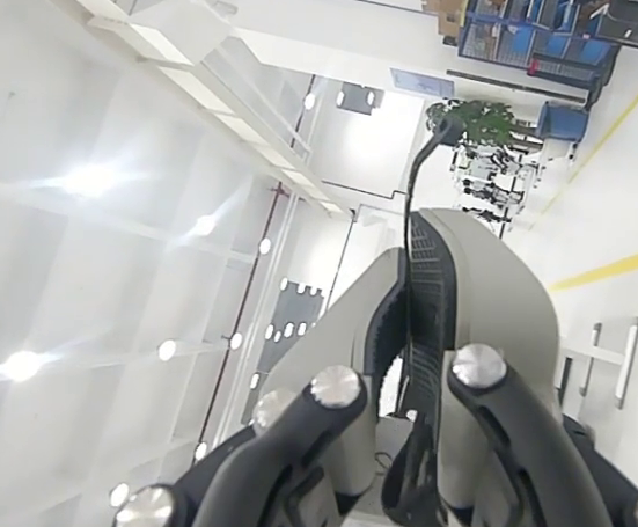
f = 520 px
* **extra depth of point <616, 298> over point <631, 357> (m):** 0.42
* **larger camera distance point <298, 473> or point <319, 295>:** point <319, 295>
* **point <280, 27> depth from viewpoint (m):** 5.54
